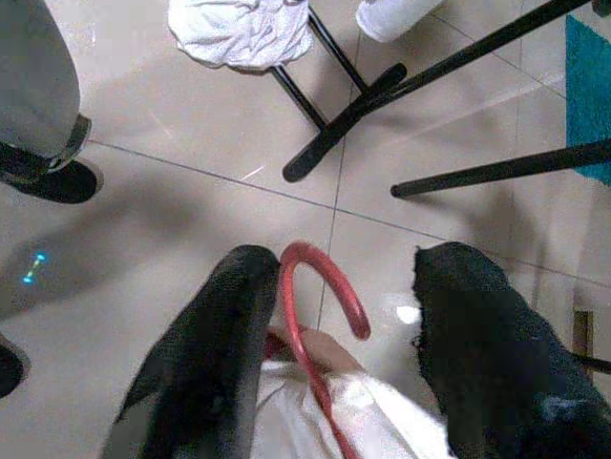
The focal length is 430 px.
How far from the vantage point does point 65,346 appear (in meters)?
0.633

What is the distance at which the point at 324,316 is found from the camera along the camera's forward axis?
845 millimetres

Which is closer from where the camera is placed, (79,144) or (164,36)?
(79,144)

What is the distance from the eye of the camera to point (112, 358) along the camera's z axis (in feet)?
2.164

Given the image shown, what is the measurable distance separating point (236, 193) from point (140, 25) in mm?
336

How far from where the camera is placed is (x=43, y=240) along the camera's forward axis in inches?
24.87

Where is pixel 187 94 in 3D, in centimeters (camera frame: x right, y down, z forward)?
(-21.2, -24.3, 75.6)

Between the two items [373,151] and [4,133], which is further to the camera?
[373,151]

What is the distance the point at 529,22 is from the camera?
1.795 feet

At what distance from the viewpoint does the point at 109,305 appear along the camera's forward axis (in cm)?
66.4

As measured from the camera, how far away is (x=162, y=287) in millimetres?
702

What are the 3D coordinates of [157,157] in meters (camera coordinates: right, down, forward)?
(-0.251, -0.124, 0.721)

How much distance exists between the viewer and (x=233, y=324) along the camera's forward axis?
7.3cm

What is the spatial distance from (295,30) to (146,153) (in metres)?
0.386

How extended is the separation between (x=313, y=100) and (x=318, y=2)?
22.5cm

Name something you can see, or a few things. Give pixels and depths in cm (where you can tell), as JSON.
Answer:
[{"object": "dark frame legs", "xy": [418, 82], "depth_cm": 70.9}, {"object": "red hanger hook", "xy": [313, 254]}]

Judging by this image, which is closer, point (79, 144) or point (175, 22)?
point (79, 144)

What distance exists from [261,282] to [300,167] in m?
0.731
